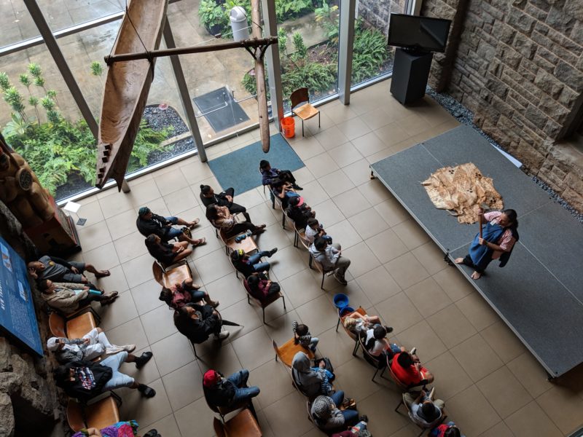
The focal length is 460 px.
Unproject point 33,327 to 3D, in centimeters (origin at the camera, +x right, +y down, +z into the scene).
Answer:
(-293, 124, 521)

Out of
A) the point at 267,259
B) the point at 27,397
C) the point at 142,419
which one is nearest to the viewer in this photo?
the point at 27,397

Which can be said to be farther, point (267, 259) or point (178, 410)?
point (267, 259)

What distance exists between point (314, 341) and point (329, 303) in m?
1.07

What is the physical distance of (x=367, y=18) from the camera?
27.6 feet

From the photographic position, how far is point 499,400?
5.28 metres

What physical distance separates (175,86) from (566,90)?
571 centimetres

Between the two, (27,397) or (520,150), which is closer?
(27,397)

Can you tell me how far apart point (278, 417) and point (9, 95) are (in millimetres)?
5520

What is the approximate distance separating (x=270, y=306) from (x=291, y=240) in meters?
1.14

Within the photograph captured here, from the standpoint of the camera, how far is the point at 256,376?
5578 mm

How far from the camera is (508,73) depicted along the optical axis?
23.2 feet

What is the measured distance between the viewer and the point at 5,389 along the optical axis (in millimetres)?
4141

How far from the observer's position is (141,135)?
305 inches

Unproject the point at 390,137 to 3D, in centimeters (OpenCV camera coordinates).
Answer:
(176, -144, 816)

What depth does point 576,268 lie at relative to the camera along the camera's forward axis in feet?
19.9

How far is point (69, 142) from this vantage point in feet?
23.5

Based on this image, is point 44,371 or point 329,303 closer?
point 44,371

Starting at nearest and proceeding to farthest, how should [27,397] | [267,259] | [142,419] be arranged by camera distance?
[27,397] → [142,419] → [267,259]

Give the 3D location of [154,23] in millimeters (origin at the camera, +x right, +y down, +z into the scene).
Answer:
(-1121, -1591, 3742)

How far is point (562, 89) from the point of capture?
636cm

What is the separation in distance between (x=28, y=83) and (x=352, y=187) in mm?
4955

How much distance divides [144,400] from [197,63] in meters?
5.05
